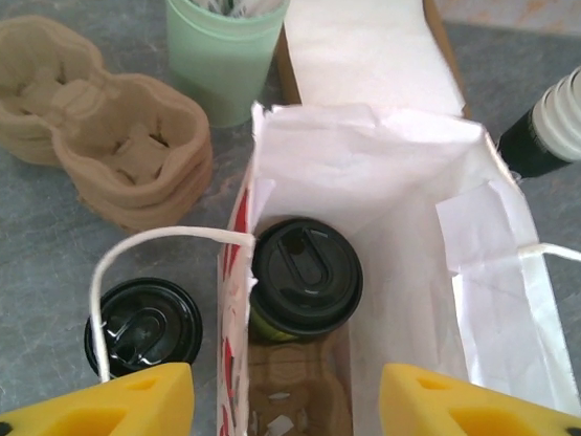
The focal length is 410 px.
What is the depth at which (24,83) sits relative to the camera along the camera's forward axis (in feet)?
1.194

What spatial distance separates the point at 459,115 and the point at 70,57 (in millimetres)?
410

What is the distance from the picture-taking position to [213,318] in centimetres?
39.3

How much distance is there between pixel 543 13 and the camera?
66.2 centimetres

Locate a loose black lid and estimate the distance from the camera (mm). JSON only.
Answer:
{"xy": [144, 327], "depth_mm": 333}

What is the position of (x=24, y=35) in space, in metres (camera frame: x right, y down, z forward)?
(-0.229, -0.157, 0.351)

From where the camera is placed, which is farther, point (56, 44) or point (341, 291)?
point (56, 44)

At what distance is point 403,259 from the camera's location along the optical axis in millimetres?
273

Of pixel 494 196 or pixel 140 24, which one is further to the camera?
pixel 140 24

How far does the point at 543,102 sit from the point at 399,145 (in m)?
0.331

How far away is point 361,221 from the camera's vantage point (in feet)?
1.011

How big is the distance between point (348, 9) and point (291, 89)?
0.145 meters

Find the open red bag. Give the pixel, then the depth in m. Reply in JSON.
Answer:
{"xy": [411, 219], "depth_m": 0.262}

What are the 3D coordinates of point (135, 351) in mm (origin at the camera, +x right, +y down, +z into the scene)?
(-126, 109, 328)

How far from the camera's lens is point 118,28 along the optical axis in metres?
0.479

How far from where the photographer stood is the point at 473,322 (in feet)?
0.692

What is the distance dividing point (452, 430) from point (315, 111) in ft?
0.503

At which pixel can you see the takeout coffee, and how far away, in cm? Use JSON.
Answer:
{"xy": [306, 277], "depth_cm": 29.5}

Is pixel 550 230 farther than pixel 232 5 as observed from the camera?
Yes

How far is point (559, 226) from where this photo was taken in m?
0.539
